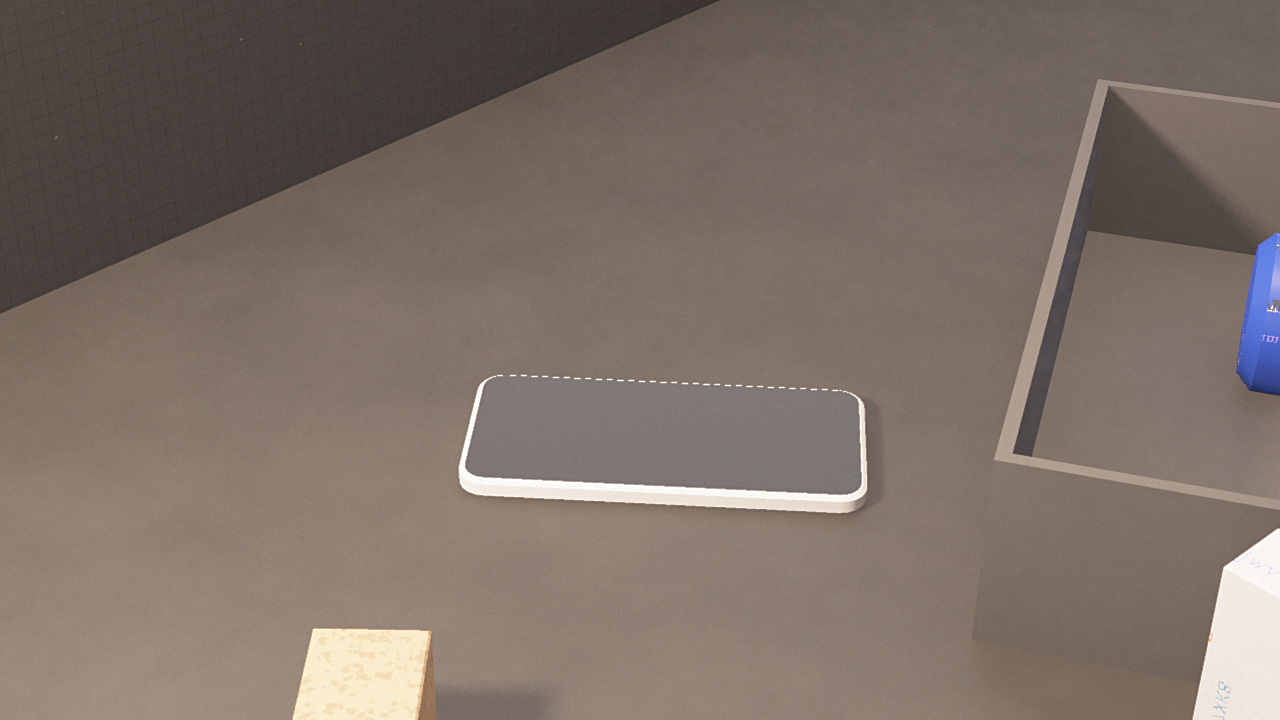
Prompt: Is pixel (325, 663) nearer the camera than pixel (1211, 130) is? (Y/N)
Response: Y

Prompt: Which would the camera see as farther away: the phone at pixel (666, 444) or pixel (1079, 85)?
Response: pixel (1079, 85)

Prompt: Can you tell how far pixel (609, 416) is from the camera? Roughly is fine. Say it as you would aloud.
Response: eighty-one centimetres

Prompt: Which is closer to the camera if you compare pixel (362, 709) and pixel (282, 60)?
Response: pixel (362, 709)

Prompt: Tell me the distance between the camera and pixel (556, 422). Roughly is fine. Say it as you would aloud.
Response: eighty-one centimetres

